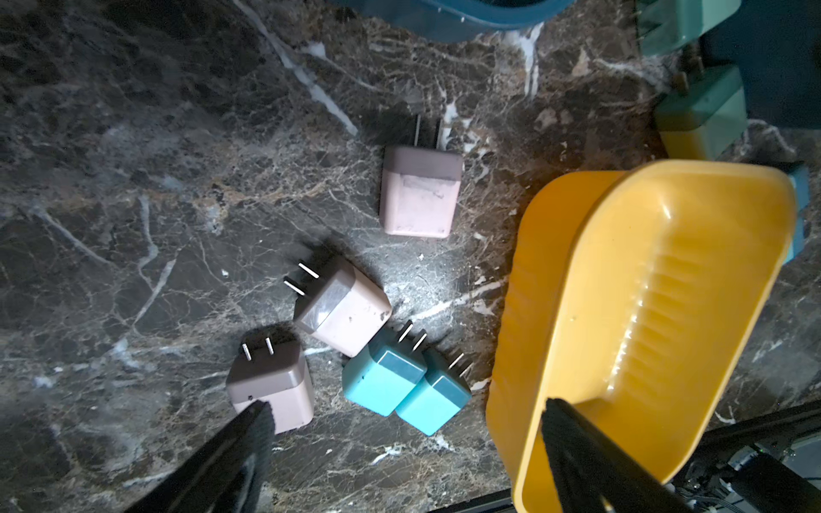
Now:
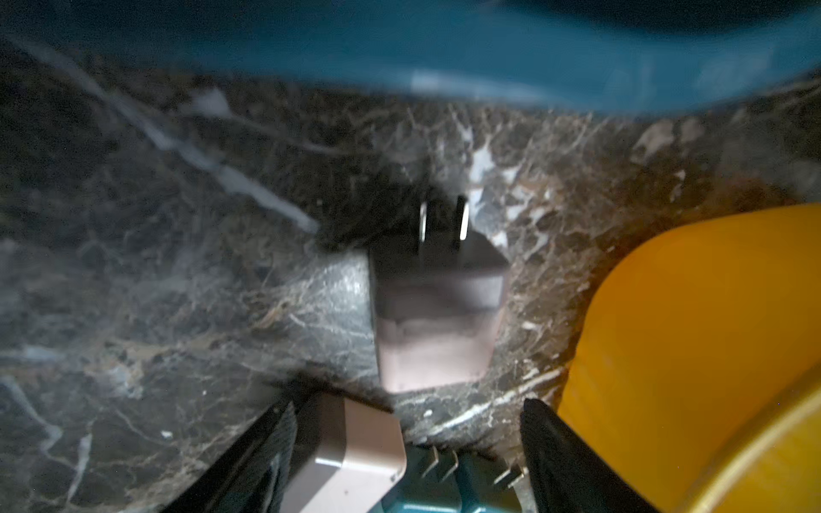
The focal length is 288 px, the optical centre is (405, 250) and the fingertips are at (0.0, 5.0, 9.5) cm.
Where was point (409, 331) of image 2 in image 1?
[406, 182]
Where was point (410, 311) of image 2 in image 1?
[408, 169]
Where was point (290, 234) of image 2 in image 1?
[340, 133]
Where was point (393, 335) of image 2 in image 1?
[397, 184]
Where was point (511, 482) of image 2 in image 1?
[462, 371]
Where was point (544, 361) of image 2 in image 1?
[489, 271]
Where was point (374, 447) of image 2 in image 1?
[372, 290]
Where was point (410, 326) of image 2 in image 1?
[407, 178]
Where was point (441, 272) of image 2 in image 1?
[427, 149]
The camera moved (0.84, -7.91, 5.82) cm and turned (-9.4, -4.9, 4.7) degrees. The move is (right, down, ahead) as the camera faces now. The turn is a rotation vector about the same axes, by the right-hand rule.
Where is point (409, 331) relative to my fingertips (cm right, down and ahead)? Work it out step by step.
Same point in image 1: (406, 182)
Lens distortion: small
Without the rotation = (406, 182) rotated by (9.4, 4.9, -4.7) degrees = (424, 128)
Disparity in y = 128 − 331 = -203 px
Pixels from centre = 128 − 250 = -122 px
Depth = (focal length × move down − pixels from centre × move ahead) / disparity = (288 × (-7.91) − (-122) × 5.82) / (-203) = (-2278.08 − (-710.04)) / (-203) = -1568.04 / (-203) = 7.7 cm
Right of the camera ≈ 0.1 cm
Down from the camera ≈ 2.0 cm
Offset = (right, down, depth) − fingertips = (0.1, 2.0, 7.7) − (0.0, 5.0, 9.5) = (0.1, -3.0, -1.8) cm
Between the fingers? no
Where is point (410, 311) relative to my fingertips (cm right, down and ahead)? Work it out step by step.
Same point in image 1: (408, 169)
Lens distortion: small
Without the rotation = (408, 169) rotated by (9.4, 4.9, -4.7) degrees = (425, 114)
Disparity in y = 114 − 311 = -197 px
Pixels from centre = 114 − 250 = -136 px
Depth = (focal length × move down − pixels from centre × move ahead) / disparity = (288 × (-7.91) − (-136) × 5.82) / (-197) = (-2278.08 − (-791.52)) / (-197) = -1486.56 / (-197) = 7.5 cm
Right of the camera = (x − centre x) × depth / focal length = (410 − 405) × 7.5 / 288 = 0.1 cm
Down from the camera = (y − centre y) × depth / focal length = (311 − 250) × 7.5 / 288 = 1.6 cm
Offset = (right, down, depth) − fingertips = (0.1, 1.6, 7.5) − (0.0, 5.0, 9.5) = (0.1, -3.4, -2.0) cm
Between the fingers? no
